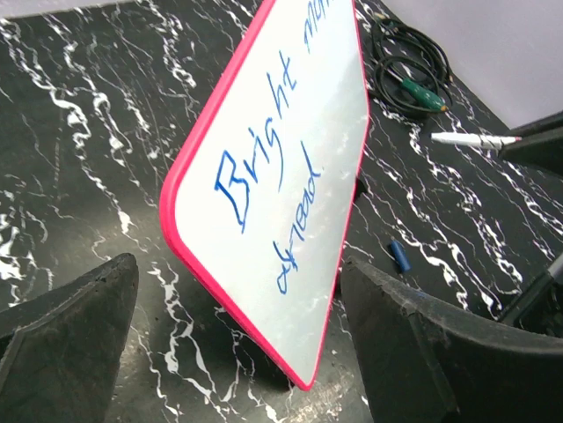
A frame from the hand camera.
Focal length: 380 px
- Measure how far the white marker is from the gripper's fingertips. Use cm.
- approximately 26.1 cm
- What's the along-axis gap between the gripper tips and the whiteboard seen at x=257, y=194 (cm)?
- approximately 8.4 cm
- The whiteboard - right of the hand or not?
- yes
